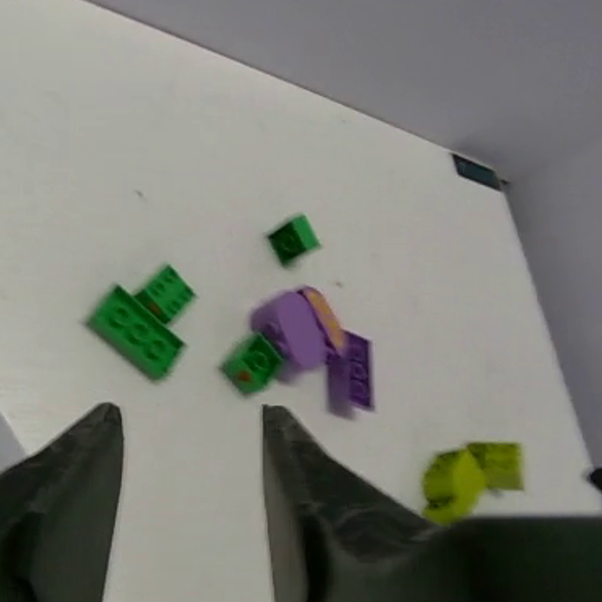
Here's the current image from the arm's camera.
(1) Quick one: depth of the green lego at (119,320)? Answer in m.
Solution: 0.42 m
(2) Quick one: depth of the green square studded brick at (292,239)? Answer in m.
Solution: 0.52 m
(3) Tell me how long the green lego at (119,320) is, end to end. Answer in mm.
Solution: 62 mm
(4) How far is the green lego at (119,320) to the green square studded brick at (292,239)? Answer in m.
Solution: 0.18 m
